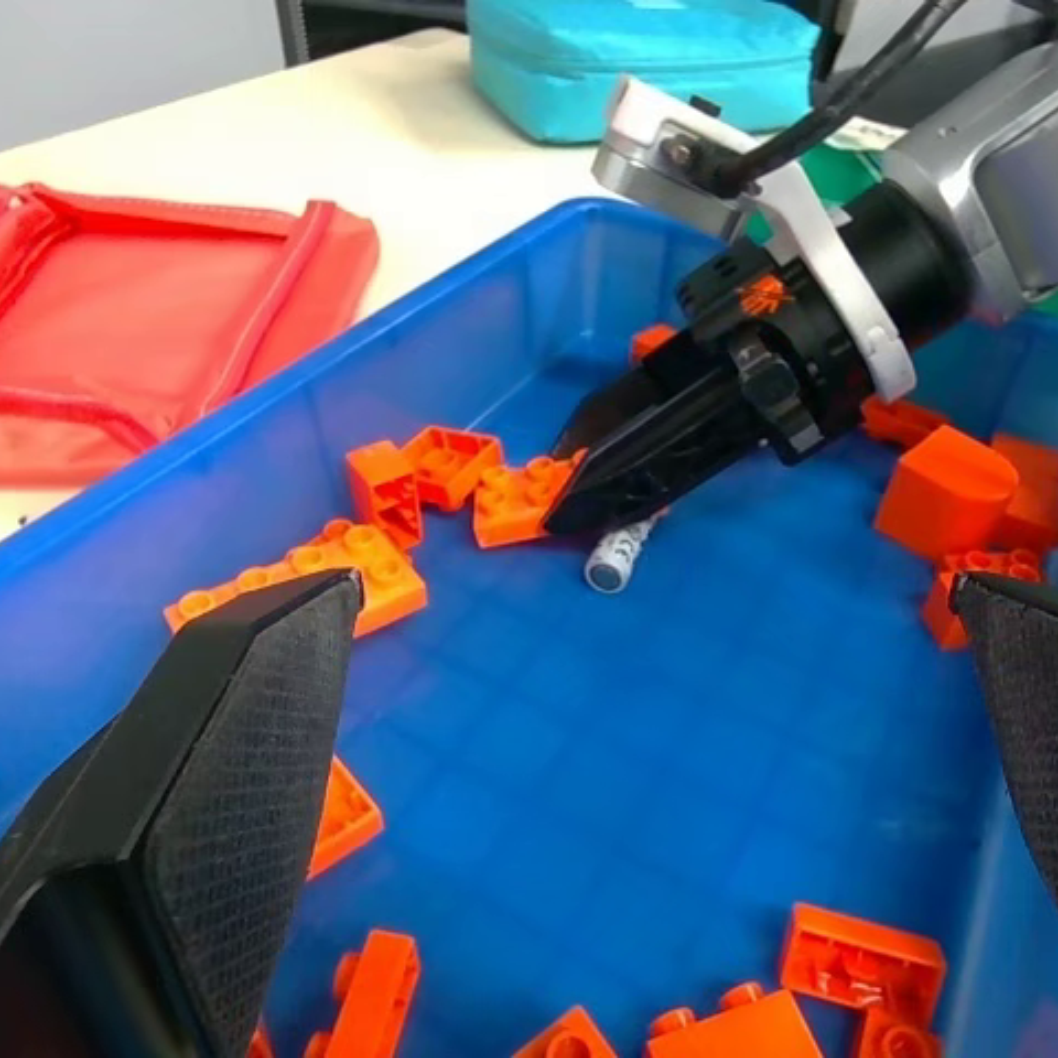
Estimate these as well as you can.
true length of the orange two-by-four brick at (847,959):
3 cm
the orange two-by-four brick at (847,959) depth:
18 cm
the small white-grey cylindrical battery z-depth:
26 cm
